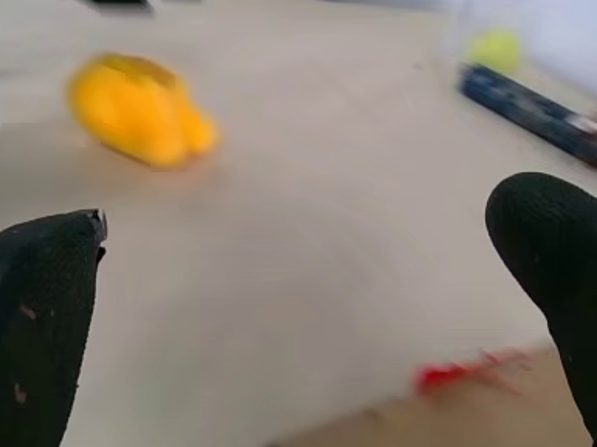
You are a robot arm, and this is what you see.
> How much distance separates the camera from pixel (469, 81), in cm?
roughly 63.3 cm
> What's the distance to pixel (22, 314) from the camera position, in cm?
roughly 6.9 cm
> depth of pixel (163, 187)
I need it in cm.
roughly 37.9 cm
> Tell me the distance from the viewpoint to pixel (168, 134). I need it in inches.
roughly 14.8 in
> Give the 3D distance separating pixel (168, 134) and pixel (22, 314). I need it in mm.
roughly 317 mm
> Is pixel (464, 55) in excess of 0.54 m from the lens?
yep
